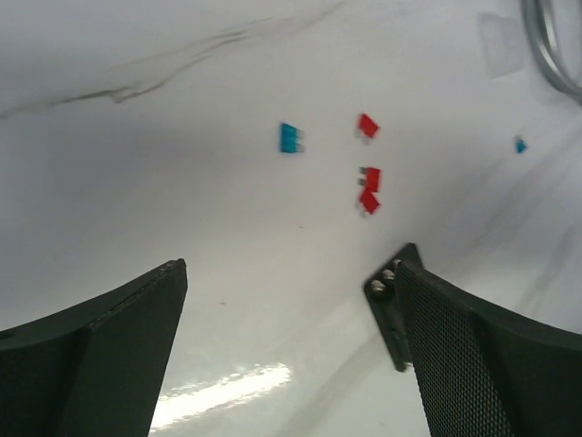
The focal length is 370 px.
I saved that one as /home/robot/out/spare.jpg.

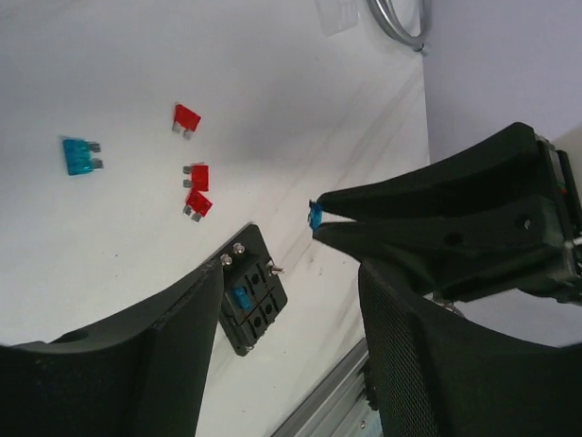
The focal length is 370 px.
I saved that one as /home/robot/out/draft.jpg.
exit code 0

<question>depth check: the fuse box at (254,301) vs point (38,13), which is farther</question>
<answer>the fuse box at (254,301)</answer>
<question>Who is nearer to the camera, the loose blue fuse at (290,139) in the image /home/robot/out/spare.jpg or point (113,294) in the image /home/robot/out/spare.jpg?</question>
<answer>point (113,294) in the image /home/robot/out/spare.jpg</answer>
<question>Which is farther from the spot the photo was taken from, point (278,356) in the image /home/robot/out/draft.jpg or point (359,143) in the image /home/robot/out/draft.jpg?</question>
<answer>point (359,143) in the image /home/robot/out/draft.jpg</answer>
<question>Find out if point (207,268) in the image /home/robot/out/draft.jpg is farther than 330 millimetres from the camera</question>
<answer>nope</answer>
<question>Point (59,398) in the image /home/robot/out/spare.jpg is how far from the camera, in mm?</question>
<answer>76 millimetres</answer>
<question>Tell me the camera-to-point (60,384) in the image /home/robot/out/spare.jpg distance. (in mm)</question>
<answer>77 millimetres</answer>
